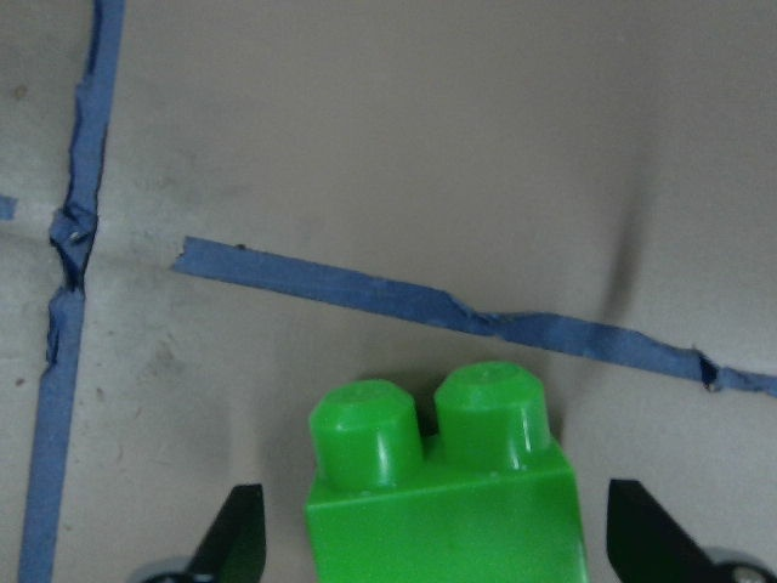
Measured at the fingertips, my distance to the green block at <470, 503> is 34 mm.
